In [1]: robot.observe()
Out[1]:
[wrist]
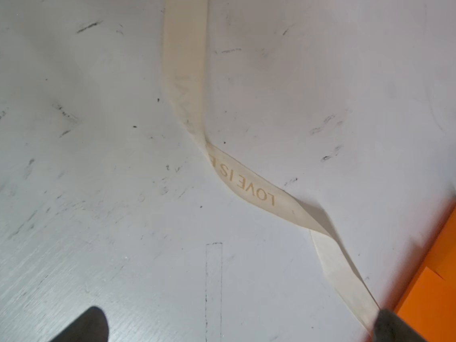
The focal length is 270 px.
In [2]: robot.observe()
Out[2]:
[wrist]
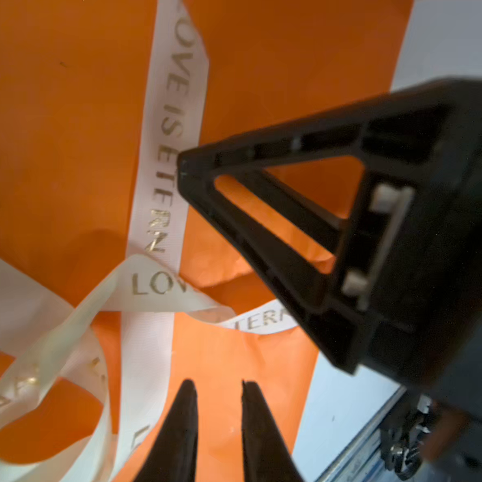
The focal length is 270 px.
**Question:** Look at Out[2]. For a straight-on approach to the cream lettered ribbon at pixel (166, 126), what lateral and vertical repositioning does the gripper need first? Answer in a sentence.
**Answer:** The gripper is lined up with the cream lettered ribbon at pixel (166, 126) once it moves 2 cm to the left and 8 cm up.

